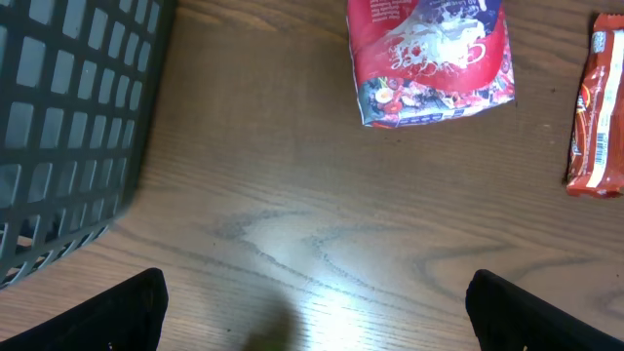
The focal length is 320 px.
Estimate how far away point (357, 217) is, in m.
0.34
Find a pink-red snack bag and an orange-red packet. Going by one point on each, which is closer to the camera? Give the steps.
Pink-red snack bag: at (432, 53), depth ≈ 26.3 cm
Orange-red packet: at (597, 157), depth ≈ 30.3 cm
Comparison: 26.3 < 30.3
Closer to the camera: pink-red snack bag
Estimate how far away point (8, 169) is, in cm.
18.0
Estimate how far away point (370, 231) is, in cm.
33.8
